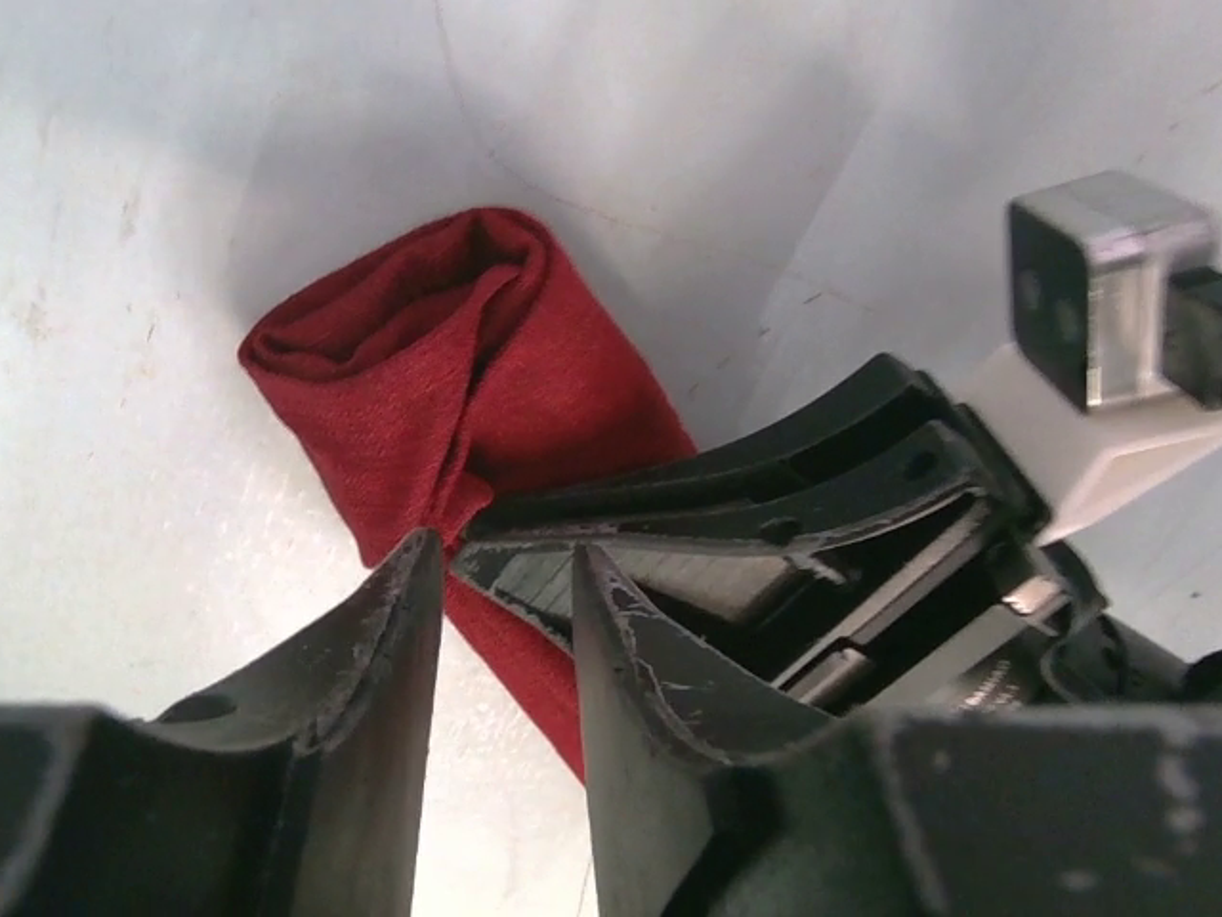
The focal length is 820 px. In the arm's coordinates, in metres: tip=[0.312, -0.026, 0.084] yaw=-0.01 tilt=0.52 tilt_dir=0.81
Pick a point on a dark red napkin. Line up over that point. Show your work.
Dark red napkin: pixel (459, 386)
Where the gripper would land: (432, 452)
Error right in the picture ~ 0.007 m
Error up in the picture ~ 0.015 m
Picture right, in the arm's axes = (cos(yaw), sin(yaw)) = (cos(-0.01), sin(-0.01)) = (1.000, -0.010)
Picture up, in the arm's axes = (-sin(yaw), cos(yaw)) = (0.010, 1.000)
Move = error right * picture right + error up * picture up = 0.007 * (1.000, -0.010) + 0.015 * (0.010, 1.000) = (0.007, 0.015) m
Goal = tip + move = (0.312, -0.026) + (0.007, 0.015) = (0.319, -0.011) m
Length of the move = sqrt(0.007**2 + 0.015**2) = 0.017 m
Lined up before moving (within 0.02 m)? 0.017 < 0.02, so yes
